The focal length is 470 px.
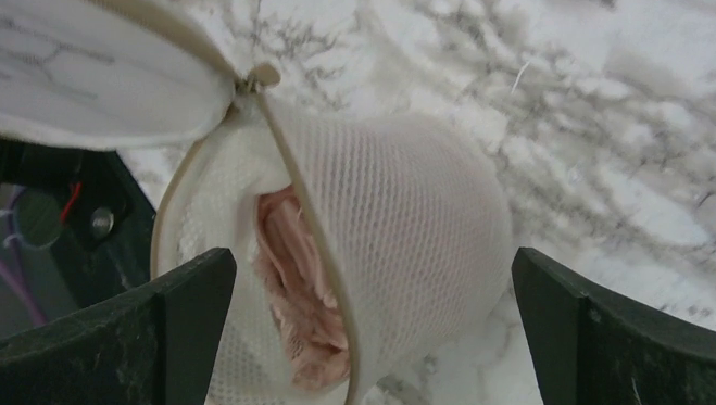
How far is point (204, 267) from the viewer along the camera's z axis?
0.129 meters

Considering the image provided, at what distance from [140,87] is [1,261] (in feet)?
1.525

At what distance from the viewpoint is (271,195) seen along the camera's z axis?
287 millimetres

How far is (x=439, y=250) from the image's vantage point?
233mm

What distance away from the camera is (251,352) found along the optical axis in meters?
0.273

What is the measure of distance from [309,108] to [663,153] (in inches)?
10.40

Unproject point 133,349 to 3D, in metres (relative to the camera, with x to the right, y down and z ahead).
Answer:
(-0.043, 0.028, 0.094)

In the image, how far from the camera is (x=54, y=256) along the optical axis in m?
0.502

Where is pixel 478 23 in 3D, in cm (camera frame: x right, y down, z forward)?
(9.0, -13.4, 34.4)

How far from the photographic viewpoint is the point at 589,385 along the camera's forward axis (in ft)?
0.299

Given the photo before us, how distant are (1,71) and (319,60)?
0.836 ft

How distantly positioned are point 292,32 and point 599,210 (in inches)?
11.38

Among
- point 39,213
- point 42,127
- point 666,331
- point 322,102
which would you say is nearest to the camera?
point 666,331

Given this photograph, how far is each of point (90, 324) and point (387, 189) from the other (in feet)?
0.448

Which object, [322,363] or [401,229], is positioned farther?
[322,363]

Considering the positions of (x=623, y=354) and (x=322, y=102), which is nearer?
(x=623, y=354)

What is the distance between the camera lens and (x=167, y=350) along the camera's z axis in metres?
0.109

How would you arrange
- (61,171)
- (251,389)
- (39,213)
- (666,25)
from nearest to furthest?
1. (251,389)
2. (666,25)
3. (61,171)
4. (39,213)

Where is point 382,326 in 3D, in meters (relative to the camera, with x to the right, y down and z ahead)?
(0.011, 0.054, 0.206)

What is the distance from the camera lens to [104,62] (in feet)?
0.594

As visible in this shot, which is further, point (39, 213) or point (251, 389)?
point (39, 213)

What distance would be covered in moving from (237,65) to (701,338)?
1.393 ft

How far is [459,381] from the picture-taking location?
31.9 cm
